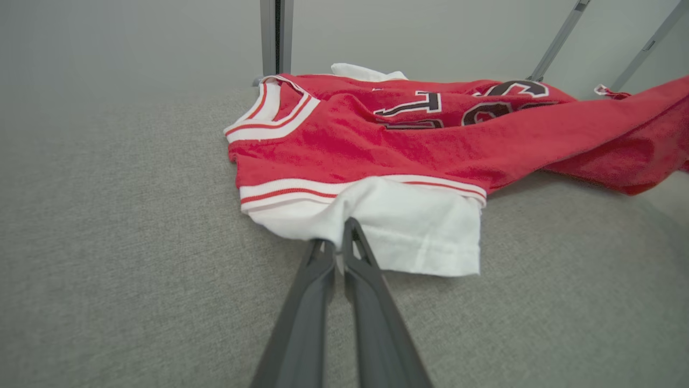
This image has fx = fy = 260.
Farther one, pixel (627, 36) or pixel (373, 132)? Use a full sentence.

Of pixel (627, 36) and pixel (373, 132), the more distant from the viewpoint is pixel (627, 36).

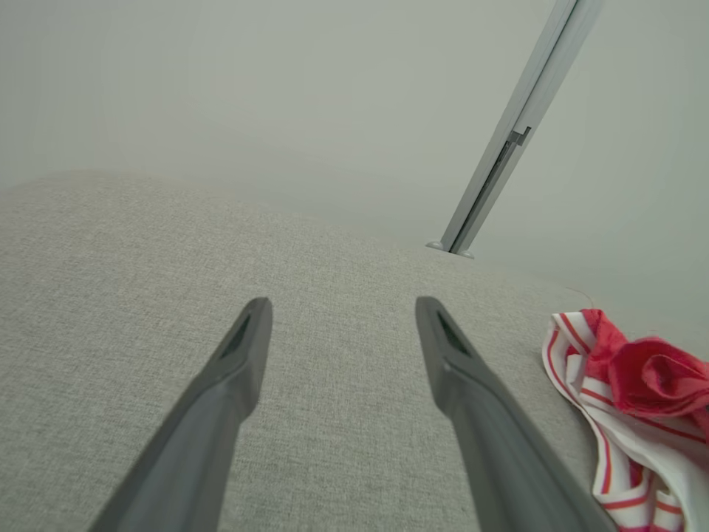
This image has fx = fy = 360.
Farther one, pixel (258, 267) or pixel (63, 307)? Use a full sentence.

Of pixel (258, 267) and pixel (63, 307), the more distant from the viewpoint is pixel (258, 267).

